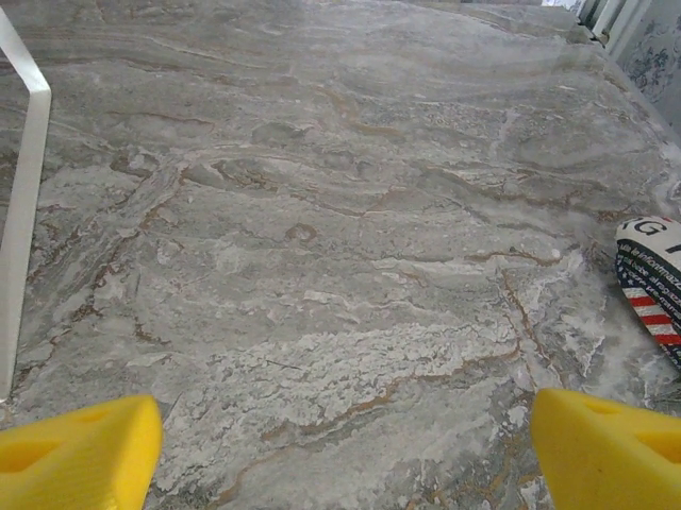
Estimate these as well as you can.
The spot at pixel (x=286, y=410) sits 0.152 meters from the camera.
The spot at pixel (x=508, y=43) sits 0.326 meters from the camera.
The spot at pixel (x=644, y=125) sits 0.267 meters from the camera.
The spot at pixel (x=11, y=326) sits 0.164 meters from the camera.
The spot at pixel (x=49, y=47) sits 0.293 meters from the camera.
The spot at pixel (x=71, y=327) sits 0.168 meters from the camera.
